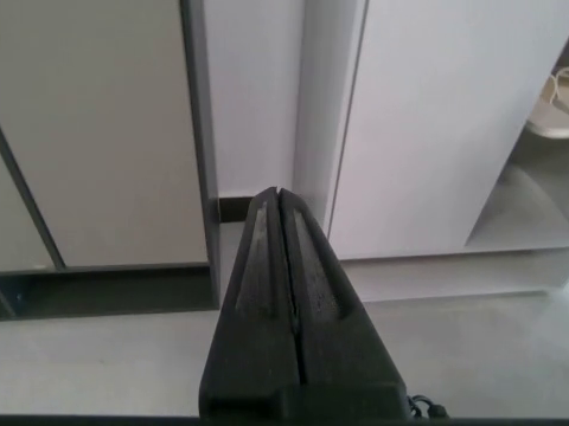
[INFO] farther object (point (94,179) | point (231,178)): point (231,178)
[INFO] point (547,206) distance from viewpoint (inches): 29.9
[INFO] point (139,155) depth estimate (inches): 18.5
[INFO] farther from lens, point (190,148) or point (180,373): point (180,373)
